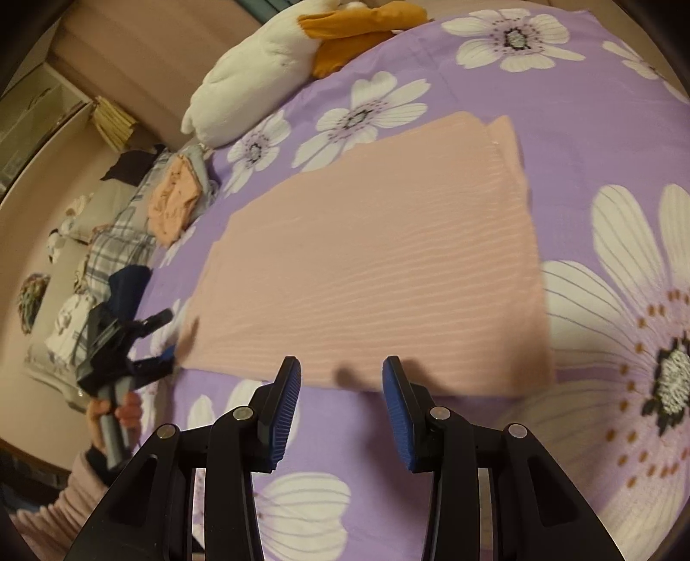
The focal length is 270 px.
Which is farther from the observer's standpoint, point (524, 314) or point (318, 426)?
point (318, 426)

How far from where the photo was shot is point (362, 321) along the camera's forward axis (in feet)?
0.57

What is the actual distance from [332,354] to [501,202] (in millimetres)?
149

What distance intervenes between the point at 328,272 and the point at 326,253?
0.02 meters

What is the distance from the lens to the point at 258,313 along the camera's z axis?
245 millimetres

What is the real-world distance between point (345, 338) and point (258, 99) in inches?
21.71

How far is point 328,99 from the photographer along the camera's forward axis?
15.91 inches

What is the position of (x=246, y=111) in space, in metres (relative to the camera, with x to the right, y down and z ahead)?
(-0.221, -0.416, 0.462)

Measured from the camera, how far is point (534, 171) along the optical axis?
0.472 ft

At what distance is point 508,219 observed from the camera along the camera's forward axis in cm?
13.2

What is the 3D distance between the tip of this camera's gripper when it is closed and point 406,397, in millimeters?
47

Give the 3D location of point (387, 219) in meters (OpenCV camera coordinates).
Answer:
(0.033, -0.061, 0.200)

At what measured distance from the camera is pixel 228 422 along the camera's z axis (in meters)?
0.07

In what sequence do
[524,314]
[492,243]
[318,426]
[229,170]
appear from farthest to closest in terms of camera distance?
1. [229,170]
2. [318,426]
3. [492,243]
4. [524,314]

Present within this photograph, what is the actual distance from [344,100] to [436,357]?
47.7cm

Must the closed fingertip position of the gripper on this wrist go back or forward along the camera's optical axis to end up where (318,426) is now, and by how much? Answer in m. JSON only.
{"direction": "forward", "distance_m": 0.029}

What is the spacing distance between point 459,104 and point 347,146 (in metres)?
0.16

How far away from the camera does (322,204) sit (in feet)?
0.87

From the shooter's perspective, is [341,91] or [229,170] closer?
[341,91]

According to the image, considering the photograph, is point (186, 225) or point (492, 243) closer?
point (492, 243)

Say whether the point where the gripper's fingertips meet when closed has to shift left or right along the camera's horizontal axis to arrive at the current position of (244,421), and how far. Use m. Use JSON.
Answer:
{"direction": "left", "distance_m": 0.032}

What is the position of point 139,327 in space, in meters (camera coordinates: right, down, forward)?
(-0.239, 0.035, 0.243)

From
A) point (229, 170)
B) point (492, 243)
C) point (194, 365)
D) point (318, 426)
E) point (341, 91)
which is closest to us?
point (492, 243)

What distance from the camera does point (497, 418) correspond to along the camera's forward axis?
0.341ft

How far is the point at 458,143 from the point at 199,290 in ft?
1.27

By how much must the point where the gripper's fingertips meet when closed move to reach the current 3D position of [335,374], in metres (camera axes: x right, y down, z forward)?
(-0.007, 0.013, 0.037)

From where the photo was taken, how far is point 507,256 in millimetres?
129
